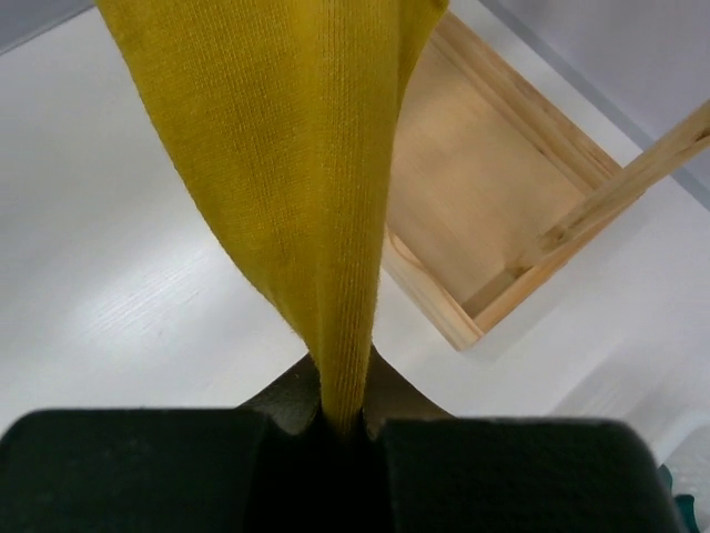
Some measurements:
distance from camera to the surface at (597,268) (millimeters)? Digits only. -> 449
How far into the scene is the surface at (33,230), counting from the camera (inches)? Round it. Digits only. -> 18
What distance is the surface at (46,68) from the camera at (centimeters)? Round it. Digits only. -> 50
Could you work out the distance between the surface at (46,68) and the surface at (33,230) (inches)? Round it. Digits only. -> 8
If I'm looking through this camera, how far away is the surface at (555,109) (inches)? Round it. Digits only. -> 17
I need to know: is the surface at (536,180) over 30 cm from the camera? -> yes
